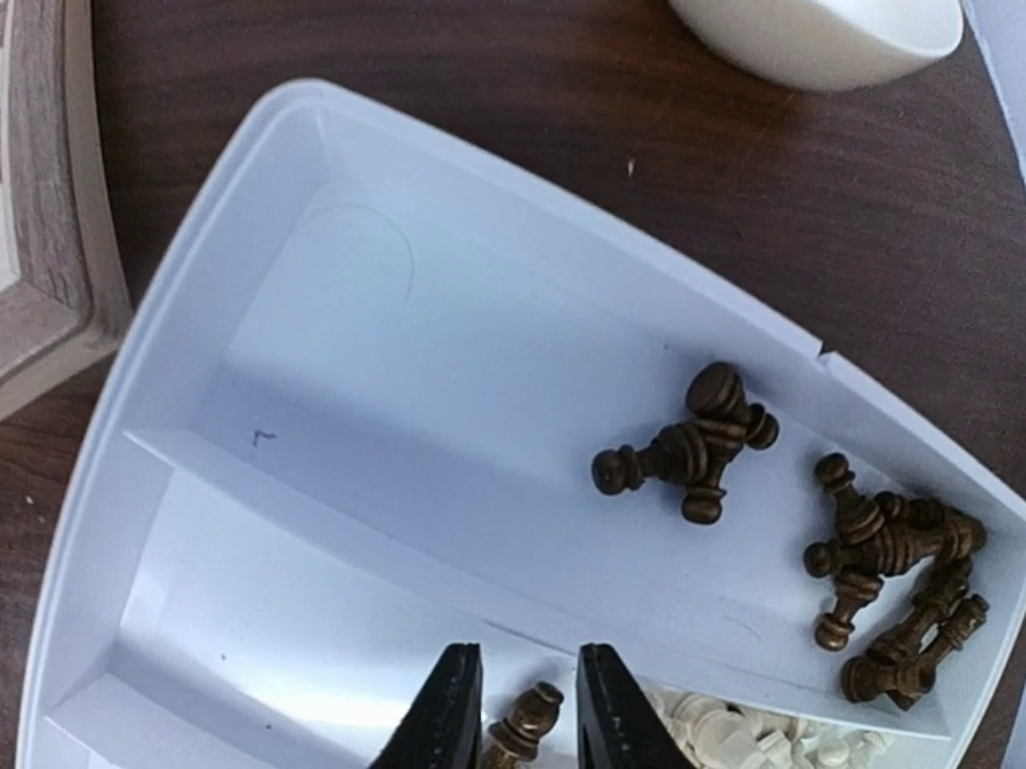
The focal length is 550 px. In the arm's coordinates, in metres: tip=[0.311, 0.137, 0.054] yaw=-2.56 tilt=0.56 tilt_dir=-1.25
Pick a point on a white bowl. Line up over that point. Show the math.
White bowl: pixel (799, 44)
Where the gripper would land: (522, 653)
Error right in the picture: about 0.078 m
Error up in the picture: about 0.147 m
Picture right, in the arm's axes = (cos(yaw), sin(yaw)) = (cos(-2.56), sin(-2.56)) = (-0.836, -0.549)
Picture up, in the arm's axes = (-sin(yaw), cos(yaw)) = (0.549, -0.836)
Move = error right * picture right + error up * picture up = 0.078 * (-0.836, -0.549) + 0.147 * (0.549, -0.836) = (0.015, -0.166) m
Target = tip + move = (0.311, 0.137) + (0.015, -0.166) = (0.326, -0.029) m
Distance to move = sqrt(0.015^2 + (-0.166)^2) = 0.167 m
Already lined up (within 0.02 m)? 0.167 >= 0.02, so no
